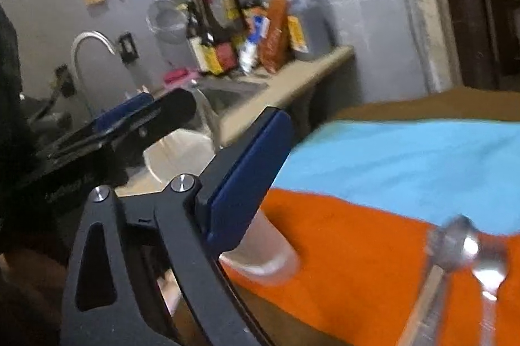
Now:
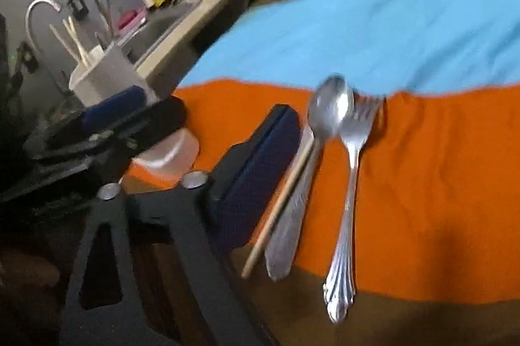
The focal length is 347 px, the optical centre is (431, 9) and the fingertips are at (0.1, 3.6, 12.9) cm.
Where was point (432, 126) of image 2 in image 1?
out of view
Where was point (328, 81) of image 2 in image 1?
[455, 222]
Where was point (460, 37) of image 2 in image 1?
out of view
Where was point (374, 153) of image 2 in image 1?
[503, 286]
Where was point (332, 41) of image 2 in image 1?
[444, 177]
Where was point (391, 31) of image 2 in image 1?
[503, 176]
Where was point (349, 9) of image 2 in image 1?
[459, 148]
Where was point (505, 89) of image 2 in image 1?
out of view
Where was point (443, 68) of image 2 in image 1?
out of view
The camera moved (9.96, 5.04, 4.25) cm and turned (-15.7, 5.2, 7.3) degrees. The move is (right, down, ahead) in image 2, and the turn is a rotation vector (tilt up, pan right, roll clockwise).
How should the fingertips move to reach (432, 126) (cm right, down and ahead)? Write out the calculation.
Match in image 1: out of view, so can't triangulate
Depth by eye ≈ 23.3 cm
Right of the camera ≈ 0.1 cm
Down from the camera ≈ 8.2 cm
From the fingertips = (right, down, depth) − fingertips = (0.1, 8.2, 23.3) − (0.1, 3.6, 12.9) = (0.0, 4.6, 10.4) cm
Between the fingers? no
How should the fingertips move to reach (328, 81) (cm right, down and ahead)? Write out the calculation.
Match in image 1: (455, 222)
Lens distortion: too large to triangulate
Depth by eye ≈ 27.4 cm
Right of the camera ≈ -8.6 cm
Down from the camera ≈ 5.9 cm
From the fingertips = (right, down, depth) − fingertips = (-8.6, 5.9, 27.4) − (0.1, 3.6, 12.9) = (-8.7, 2.3, 14.5) cm
Between the fingers? no
